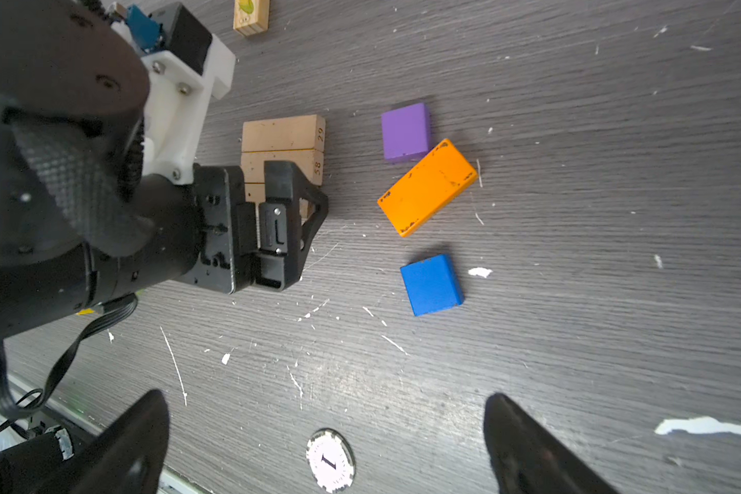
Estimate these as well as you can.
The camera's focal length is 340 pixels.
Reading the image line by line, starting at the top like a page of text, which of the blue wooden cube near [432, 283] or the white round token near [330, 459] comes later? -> the white round token
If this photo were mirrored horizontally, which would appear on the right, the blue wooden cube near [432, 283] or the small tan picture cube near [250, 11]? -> the small tan picture cube
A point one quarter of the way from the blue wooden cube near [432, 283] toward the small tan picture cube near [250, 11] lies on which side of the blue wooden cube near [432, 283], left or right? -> left
